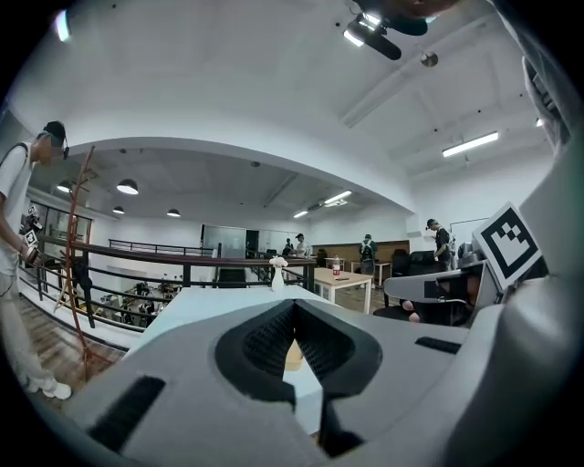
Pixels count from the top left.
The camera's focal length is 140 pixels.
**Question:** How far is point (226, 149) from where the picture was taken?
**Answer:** From where the picture was taken, point (226, 149) is about 4.2 feet away.

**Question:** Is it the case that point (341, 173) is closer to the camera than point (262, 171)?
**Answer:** Yes.

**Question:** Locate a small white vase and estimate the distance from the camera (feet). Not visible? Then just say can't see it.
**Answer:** (278, 277), 3.6 feet

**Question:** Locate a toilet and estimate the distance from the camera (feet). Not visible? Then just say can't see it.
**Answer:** can't see it

